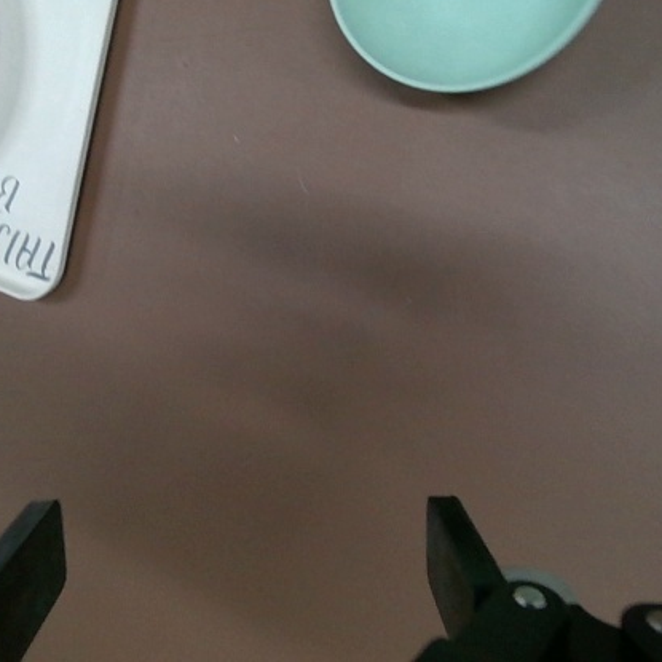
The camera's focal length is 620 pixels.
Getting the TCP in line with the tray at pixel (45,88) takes 6.5 inches to the left and 6.6 inches up.
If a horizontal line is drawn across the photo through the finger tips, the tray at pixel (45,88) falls above it.
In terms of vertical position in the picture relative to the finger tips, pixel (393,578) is further down.
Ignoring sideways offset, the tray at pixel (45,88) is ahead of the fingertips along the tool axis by 12.4 inches.
